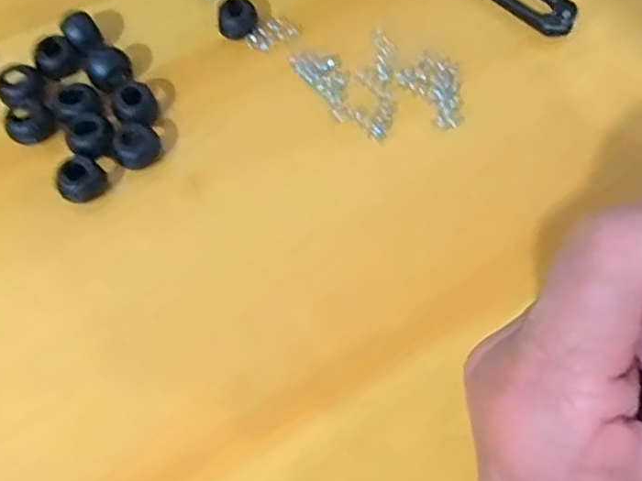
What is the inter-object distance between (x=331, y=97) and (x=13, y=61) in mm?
125

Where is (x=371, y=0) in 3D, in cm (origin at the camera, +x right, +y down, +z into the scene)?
(2.2, -10.4, 29.1)

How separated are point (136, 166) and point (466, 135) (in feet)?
0.415

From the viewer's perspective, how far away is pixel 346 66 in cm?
27.6

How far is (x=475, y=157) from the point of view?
0.260 meters

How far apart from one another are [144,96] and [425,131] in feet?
0.358

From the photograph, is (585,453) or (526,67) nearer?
(585,453)

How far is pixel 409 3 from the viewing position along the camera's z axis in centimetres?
28.9

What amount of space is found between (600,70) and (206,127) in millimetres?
162

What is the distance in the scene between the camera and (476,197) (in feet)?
0.837

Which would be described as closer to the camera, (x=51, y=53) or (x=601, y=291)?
(x=601, y=291)

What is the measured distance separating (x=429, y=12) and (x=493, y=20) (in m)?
0.028

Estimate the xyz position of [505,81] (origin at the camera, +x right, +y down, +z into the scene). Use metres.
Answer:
(0.075, -0.064, 0.272)

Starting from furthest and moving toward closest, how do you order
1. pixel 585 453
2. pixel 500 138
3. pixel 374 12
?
pixel 374 12
pixel 500 138
pixel 585 453

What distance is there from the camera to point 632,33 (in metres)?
0.283

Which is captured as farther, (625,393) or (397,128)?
(397,128)

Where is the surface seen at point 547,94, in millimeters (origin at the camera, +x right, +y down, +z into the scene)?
(91, -58, 269)

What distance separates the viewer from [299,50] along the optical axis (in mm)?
279

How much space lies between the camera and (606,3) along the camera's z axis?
289mm

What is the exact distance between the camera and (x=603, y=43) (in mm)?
281

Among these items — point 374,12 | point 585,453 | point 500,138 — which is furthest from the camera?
point 374,12

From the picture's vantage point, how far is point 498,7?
0.946 feet

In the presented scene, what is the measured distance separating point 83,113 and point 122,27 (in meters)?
0.051
